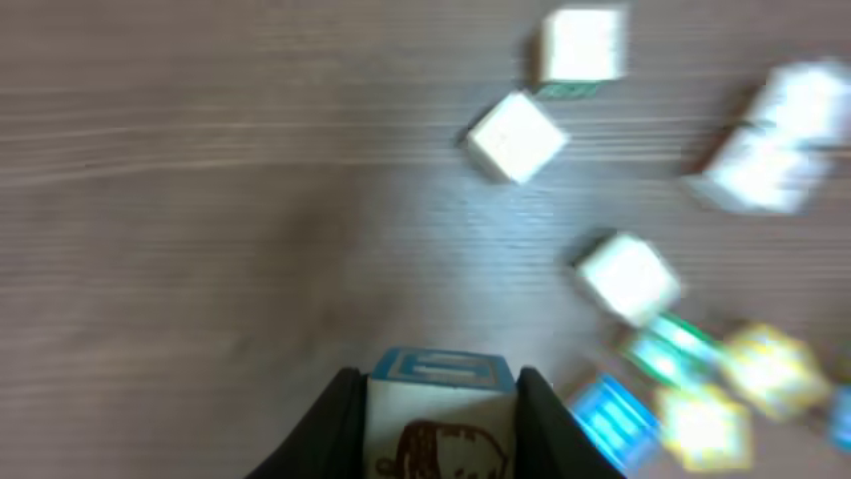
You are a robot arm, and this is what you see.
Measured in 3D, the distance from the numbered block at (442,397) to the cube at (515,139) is 143 mm.
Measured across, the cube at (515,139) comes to 35 mm.
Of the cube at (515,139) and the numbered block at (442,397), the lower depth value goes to the numbered block.
